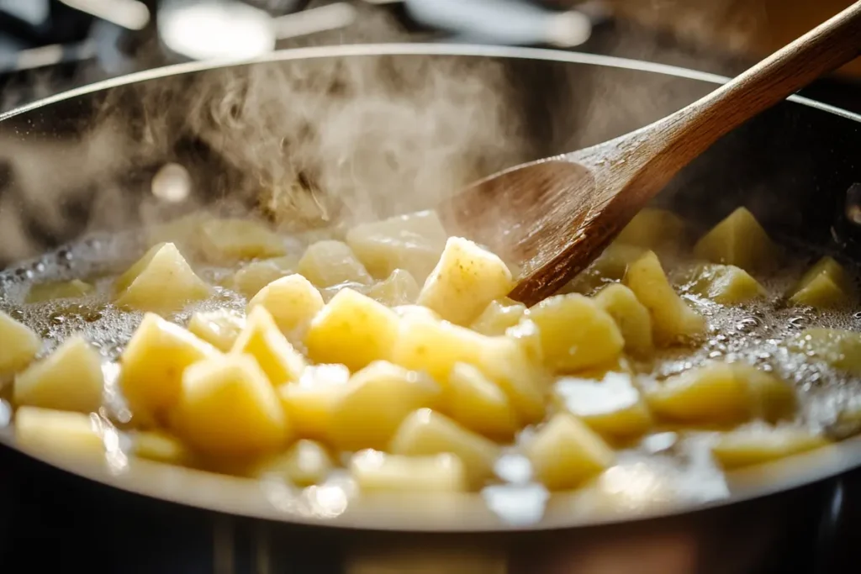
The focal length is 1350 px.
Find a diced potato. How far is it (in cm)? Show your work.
Pixel: (763, 444)
Edge pixels: (712, 452), (824, 437)
Apparent size = √((824 - 712)² + (452 - 437)²) = 113 px
Actual size ≈ 2.8 cm
Depth = focal length × actual size / apparent size = 1350 × 2.8 / 113 = 33.5 cm
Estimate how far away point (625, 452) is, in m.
0.36
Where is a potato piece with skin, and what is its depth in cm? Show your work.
Pixel: (229, 408)
Edge pixels: (182, 381), (286, 442)
Apparent size = √((286 - 182)² + (442 - 381)²) = 121 px
Actual size ≈ 3.0 cm
Depth = focal length × actual size / apparent size = 1350 × 3.0 / 121 = 33.5 cm
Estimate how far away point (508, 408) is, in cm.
35.7
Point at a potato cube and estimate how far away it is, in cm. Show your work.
Pixel: (408, 472)
Edge pixels: (350, 469), (466, 476)
Apparent size = √((466 - 350)² + (476 - 469)²) = 116 px
Actual size ≈ 2.6 cm
Depth = focal length × actual size / apparent size = 1350 × 2.6 / 116 = 30.3 cm
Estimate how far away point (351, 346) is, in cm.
38.5
